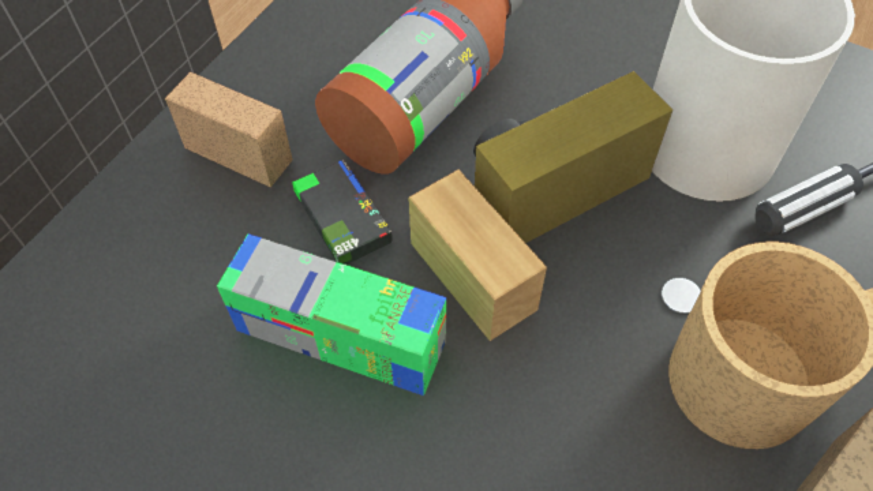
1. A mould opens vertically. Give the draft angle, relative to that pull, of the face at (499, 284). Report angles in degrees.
roughly 89 degrees
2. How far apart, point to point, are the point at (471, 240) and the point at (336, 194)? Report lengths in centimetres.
roughly 9.7 centimeters
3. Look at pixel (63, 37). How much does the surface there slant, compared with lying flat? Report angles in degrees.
roughly 90 degrees
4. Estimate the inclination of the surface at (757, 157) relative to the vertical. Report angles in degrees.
roughly 0 degrees
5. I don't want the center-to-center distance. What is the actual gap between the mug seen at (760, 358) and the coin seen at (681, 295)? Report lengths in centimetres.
roughly 0.7 centimeters
